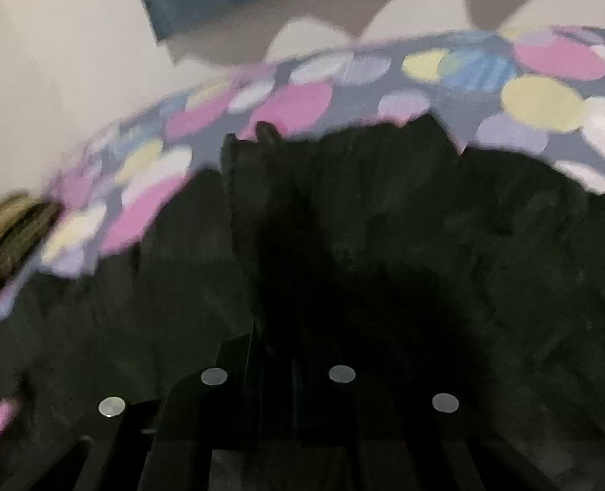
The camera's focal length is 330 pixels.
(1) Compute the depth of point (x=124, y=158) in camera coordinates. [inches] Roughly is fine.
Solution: about 22 in
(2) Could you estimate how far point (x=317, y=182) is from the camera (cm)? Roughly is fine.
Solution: about 27 cm
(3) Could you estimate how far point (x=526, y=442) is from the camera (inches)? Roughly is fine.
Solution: about 4 in
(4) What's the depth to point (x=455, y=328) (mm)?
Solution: about 161 mm
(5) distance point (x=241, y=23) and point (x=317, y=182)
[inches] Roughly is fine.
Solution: about 22 in
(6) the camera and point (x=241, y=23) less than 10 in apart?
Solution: no
